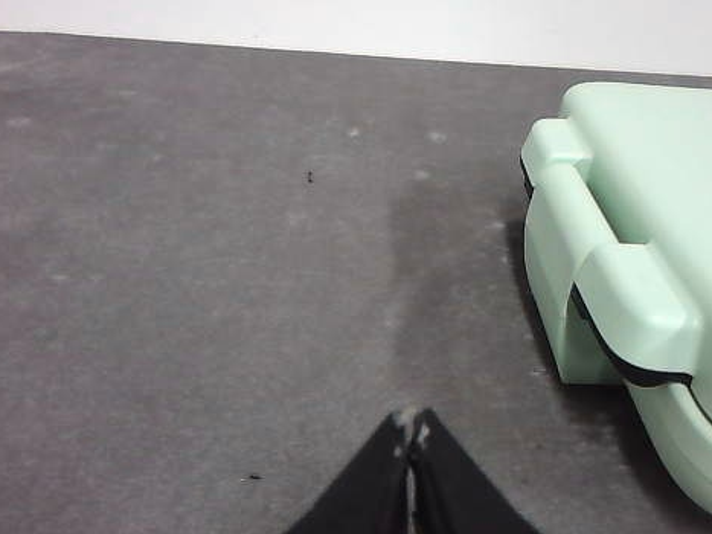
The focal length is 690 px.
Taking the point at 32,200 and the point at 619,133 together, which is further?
the point at 32,200

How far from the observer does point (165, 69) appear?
627 millimetres

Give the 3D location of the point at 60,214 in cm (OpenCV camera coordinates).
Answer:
(-16.6, -3.0, 40.7)

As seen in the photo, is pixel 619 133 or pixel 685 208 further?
pixel 619 133

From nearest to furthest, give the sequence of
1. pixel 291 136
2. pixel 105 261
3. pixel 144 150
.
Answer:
pixel 105 261 < pixel 144 150 < pixel 291 136

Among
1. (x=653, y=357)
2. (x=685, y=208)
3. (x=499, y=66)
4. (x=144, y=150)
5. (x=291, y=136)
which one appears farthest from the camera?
(x=499, y=66)

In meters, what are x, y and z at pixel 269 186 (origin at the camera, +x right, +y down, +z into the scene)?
(-0.055, -0.051, 0.447)

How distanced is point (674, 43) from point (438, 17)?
0.800 ft

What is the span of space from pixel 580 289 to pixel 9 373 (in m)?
0.233

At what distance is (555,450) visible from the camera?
26.8 centimetres

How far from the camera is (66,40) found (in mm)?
681

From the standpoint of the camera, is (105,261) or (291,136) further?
(291,136)

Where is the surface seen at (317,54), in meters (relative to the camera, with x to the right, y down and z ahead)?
(-0.037, -0.210, 0.691)

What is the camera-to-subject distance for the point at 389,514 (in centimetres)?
9.1

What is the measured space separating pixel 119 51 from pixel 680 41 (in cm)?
54.8

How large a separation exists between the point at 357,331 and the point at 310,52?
44.2 cm

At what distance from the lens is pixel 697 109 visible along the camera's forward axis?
0.348 metres

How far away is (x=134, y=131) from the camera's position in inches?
20.06

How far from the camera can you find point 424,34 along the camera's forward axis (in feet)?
2.252

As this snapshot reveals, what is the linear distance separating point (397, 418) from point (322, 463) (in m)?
0.156

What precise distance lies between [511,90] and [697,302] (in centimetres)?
43.9

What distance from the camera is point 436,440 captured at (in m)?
0.106

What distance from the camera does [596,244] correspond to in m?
0.261
